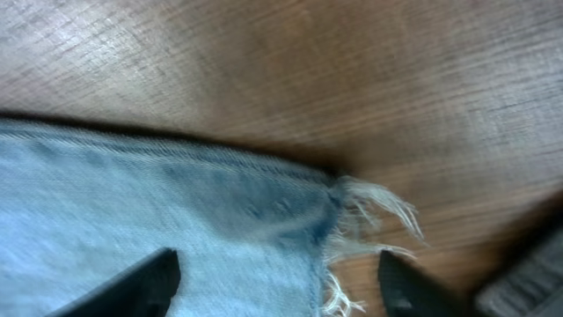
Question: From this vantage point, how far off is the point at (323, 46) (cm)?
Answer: Close to 6.7 cm.

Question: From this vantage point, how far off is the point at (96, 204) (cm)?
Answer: Close to 10.7 cm.

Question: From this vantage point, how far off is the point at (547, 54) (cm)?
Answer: Close to 6.3 cm.

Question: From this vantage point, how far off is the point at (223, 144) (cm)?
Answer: Close to 8.6 cm.

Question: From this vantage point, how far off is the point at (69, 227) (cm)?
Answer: Close to 11.7 cm.

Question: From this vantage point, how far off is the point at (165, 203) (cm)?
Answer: Close to 10.3 cm.

